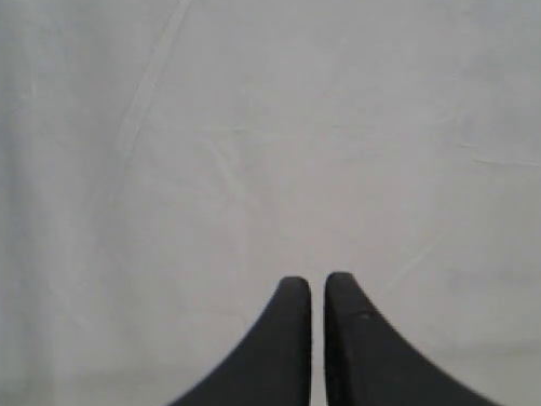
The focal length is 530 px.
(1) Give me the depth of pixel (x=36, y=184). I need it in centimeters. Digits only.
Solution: 79.3
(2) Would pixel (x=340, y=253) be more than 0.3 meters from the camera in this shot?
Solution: Yes.
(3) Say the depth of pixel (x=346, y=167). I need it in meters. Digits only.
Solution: 0.729
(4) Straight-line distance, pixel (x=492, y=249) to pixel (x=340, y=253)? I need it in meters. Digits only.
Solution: 0.201
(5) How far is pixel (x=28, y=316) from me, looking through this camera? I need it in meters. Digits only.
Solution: 0.795
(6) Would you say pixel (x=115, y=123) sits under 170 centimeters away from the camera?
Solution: Yes.
